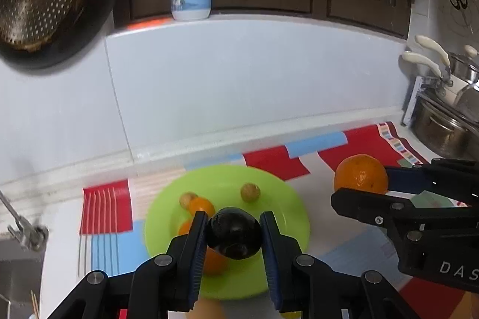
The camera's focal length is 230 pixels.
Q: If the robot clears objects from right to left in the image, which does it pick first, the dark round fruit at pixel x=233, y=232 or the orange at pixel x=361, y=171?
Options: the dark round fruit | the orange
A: the orange
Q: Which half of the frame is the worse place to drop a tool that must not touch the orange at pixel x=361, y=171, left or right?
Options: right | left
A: right
